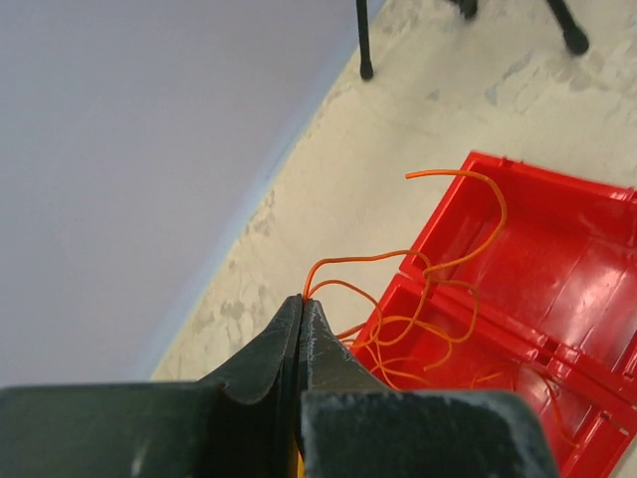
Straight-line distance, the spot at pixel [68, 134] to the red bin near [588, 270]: 21.2 in.
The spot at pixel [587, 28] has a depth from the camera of 15.5 in.
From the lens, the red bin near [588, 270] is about 12.2 in away.
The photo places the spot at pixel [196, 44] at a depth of 19.0 in.
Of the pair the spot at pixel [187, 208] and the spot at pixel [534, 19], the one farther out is the spot at pixel [187, 208].
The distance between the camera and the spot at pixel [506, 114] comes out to 16.1 in.
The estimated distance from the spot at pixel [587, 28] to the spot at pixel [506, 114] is 4.5 in.
